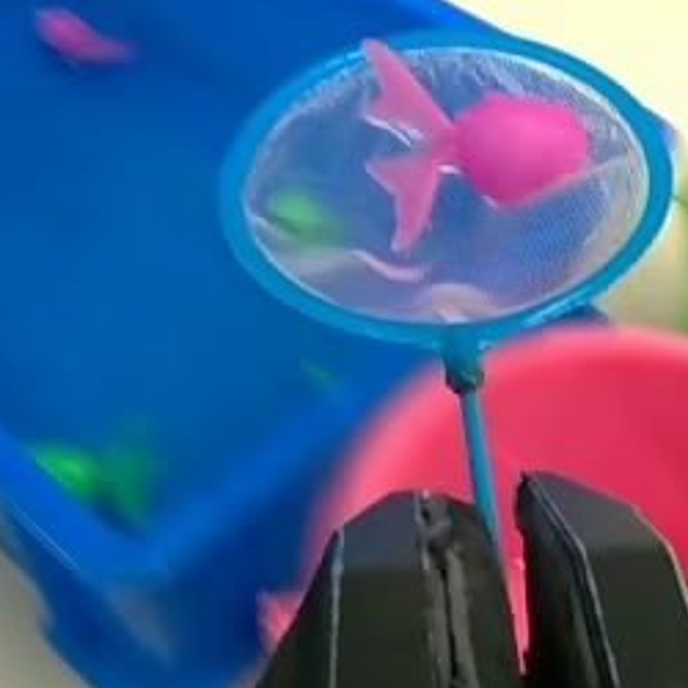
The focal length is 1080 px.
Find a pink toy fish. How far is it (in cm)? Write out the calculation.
Pixel: (81, 45)
Edges: (37, 19), (114, 62)
Apparent size = sqrt((114 - 37)^2 + (62 - 19)^2) = 88 px
Real size ≈ 3.3 cm
Depth = focal length * real size / apparent size = 1080 * 3.3 / 88 = 40.5 cm
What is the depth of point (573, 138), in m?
0.180
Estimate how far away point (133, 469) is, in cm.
28.5
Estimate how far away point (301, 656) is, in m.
0.068
